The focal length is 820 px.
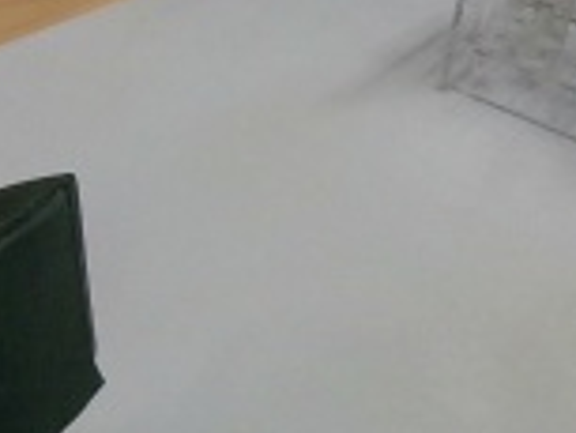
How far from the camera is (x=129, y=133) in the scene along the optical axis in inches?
15.18

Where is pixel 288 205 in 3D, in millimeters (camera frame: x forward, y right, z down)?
(354, 1, -5)

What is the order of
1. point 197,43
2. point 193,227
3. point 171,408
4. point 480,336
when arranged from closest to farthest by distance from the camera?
point 171,408, point 480,336, point 193,227, point 197,43

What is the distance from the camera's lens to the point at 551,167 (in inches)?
15.15

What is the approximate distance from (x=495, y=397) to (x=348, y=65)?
22.1cm

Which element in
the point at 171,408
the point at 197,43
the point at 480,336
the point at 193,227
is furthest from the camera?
the point at 197,43

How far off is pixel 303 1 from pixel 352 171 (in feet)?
0.540

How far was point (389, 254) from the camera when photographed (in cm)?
33.4

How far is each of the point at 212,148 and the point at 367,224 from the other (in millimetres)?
82

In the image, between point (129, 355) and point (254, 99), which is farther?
point (254, 99)

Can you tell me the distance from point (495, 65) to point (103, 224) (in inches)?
8.12

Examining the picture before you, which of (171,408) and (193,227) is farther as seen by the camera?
(193,227)

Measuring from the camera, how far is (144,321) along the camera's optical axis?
0.997 ft

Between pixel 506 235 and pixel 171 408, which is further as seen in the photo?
pixel 506 235

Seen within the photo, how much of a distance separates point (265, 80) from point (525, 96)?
0.441 feet

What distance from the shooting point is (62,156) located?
0.370 meters

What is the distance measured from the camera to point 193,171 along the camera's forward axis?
36.8 centimetres

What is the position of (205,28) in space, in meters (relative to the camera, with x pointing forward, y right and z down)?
(0.463, -0.045, -0.105)

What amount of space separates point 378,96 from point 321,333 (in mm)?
163

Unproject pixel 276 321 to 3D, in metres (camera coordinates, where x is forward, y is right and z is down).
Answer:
(0.306, -0.003, 0.038)

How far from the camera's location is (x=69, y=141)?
380mm

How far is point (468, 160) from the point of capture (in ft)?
1.267

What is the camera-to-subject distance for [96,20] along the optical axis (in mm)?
461
